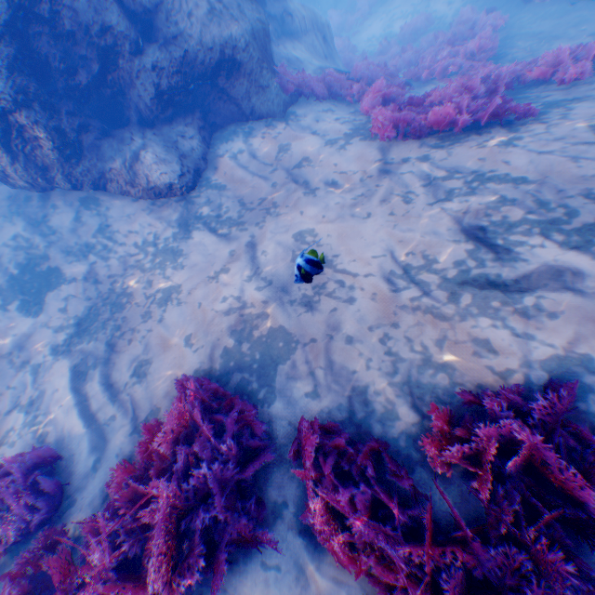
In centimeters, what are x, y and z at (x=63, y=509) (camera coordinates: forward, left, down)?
(351, 276, 250)

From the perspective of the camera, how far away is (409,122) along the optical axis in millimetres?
5418

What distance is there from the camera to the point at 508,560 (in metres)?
1.80

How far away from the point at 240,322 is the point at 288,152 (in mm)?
4271

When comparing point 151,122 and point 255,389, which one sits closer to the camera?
point 255,389

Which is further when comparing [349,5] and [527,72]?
[349,5]

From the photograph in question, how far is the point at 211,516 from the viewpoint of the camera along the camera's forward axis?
8.27 feet

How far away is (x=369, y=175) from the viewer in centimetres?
519

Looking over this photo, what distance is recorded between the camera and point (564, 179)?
3.79 metres

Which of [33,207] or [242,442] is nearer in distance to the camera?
[242,442]

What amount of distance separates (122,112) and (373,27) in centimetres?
1504

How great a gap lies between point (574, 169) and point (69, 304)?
330 inches

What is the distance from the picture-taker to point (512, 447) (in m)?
2.22

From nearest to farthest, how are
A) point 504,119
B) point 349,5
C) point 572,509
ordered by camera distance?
point 572,509 < point 504,119 < point 349,5

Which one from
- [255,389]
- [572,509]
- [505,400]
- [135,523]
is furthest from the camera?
[255,389]

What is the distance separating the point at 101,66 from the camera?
227 inches

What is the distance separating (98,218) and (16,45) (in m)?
2.99

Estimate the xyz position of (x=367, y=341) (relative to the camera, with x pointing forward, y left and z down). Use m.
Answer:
(3.41, -0.80, 0.51)

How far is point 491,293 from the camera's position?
3.24 meters

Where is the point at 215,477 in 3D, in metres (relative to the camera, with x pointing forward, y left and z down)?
(2.62, 0.72, 1.58)

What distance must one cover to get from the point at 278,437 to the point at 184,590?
4.35 ft

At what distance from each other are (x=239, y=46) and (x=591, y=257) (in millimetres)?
7354

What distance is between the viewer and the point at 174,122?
6.89m
